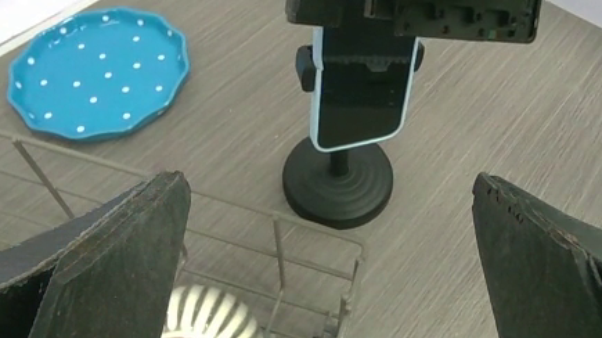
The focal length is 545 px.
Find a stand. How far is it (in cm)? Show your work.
Location: (337, 186)
Endpoints: (282, 178), (392, 190)
Apparent size = √((392 - 282)² + (190 - 178)²) = 111 px
Physical size ≈ 10.9 cm
Depth = focal length × physical size / apparent size = 545 × 10.9 / 111 = 53.5 cm
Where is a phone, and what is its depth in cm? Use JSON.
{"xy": [362, 90], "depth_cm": 39.3}
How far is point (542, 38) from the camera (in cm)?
70.4
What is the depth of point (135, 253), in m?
0.110
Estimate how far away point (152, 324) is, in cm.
12.1
